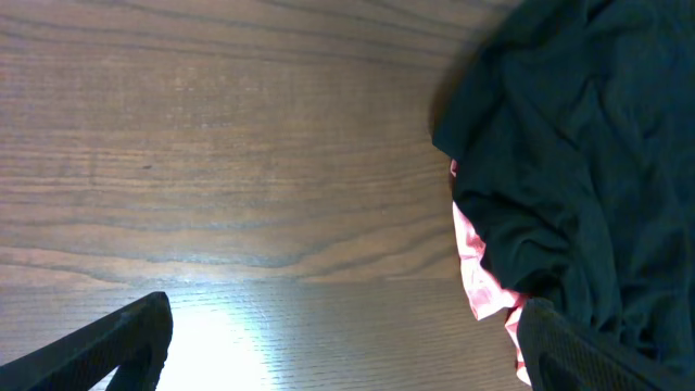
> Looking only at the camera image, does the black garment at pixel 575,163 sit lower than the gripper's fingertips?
no
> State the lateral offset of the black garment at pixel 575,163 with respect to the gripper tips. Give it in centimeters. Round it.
19 centimetres right
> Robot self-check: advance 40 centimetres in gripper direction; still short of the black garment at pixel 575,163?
no
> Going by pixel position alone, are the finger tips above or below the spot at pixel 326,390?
above
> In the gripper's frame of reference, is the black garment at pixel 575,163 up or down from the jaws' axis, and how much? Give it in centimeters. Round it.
3 centimetres down
